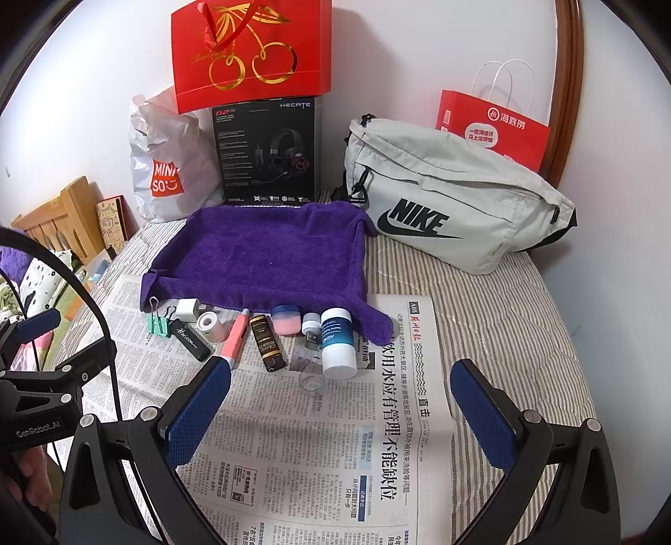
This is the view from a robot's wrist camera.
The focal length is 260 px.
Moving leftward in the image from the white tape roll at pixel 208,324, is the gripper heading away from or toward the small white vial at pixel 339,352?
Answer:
away from
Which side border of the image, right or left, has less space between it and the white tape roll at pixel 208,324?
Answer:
left
